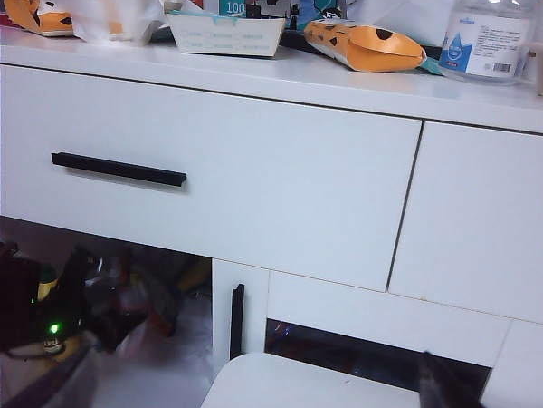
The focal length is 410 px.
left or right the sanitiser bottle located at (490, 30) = right
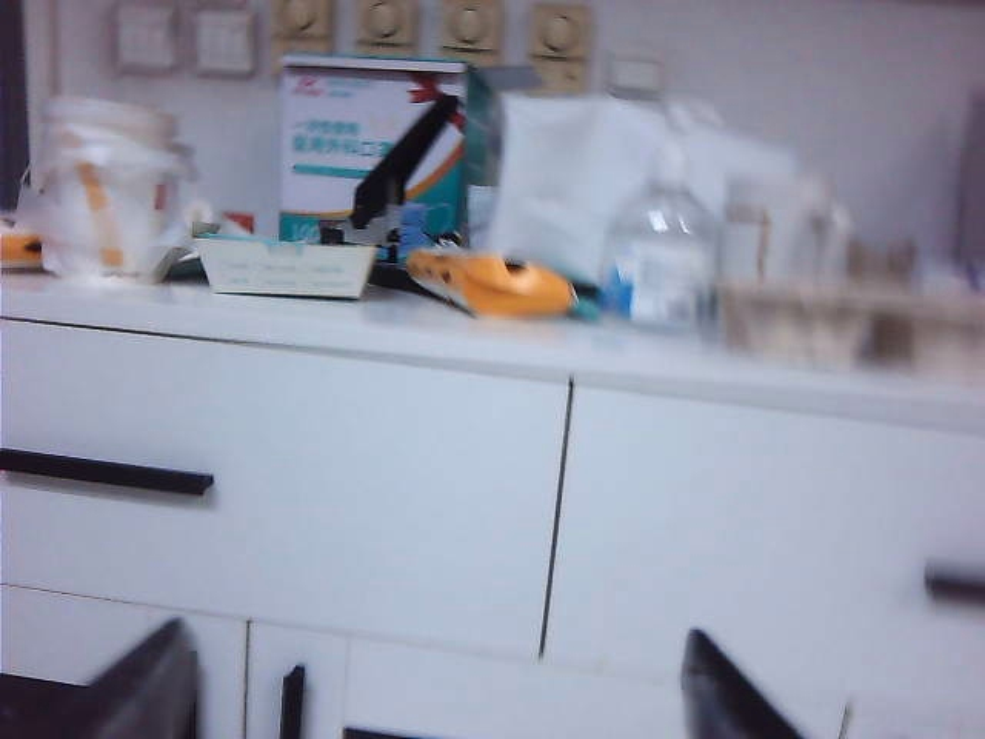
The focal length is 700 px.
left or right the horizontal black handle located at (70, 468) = left
